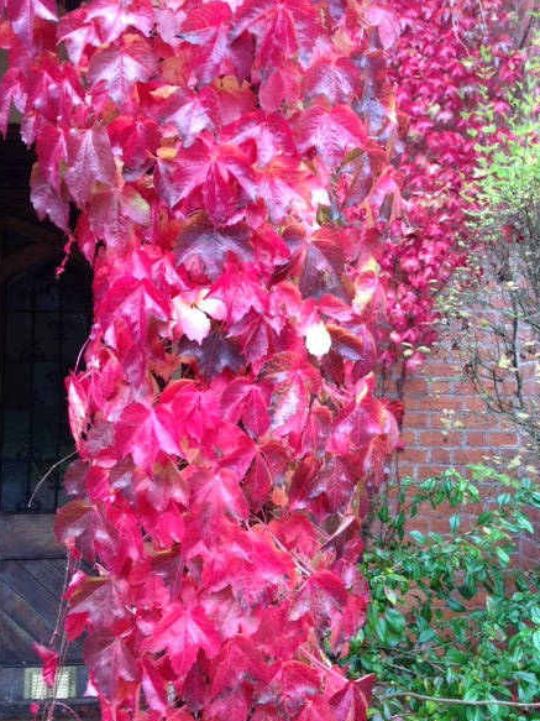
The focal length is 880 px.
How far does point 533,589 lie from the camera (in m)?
2.76

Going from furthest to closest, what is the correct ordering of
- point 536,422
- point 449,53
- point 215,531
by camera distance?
point 449,53 → point 536,422 → point 215,531

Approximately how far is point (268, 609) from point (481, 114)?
2.70m

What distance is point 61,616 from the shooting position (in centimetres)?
196

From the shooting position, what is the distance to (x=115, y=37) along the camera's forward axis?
136 cm

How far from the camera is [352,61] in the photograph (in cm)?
155

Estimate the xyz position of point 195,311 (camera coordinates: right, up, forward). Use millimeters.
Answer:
(-118, 79, 1399)

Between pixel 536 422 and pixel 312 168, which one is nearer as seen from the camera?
pixel 312 168

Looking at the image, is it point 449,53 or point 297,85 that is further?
point 449,53

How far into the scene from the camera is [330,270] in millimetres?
1449

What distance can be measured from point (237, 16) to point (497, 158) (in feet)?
7.08

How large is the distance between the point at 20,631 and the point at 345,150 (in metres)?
3.56

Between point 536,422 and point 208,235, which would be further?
point 536,422

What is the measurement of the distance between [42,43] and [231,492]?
0.81 meters

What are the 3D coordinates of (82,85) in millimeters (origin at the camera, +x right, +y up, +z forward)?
(-316, 461, 1474)

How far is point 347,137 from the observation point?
1.44m

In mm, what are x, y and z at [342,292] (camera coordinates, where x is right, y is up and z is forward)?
(122, 113, 1464)

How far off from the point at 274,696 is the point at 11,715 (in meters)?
3.12

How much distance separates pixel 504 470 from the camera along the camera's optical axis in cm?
368

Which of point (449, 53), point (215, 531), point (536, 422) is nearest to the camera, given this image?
point (215, 531)

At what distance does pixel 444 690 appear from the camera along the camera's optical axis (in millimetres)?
2511

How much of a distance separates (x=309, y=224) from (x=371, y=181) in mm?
180

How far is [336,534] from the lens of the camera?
4.97 ft
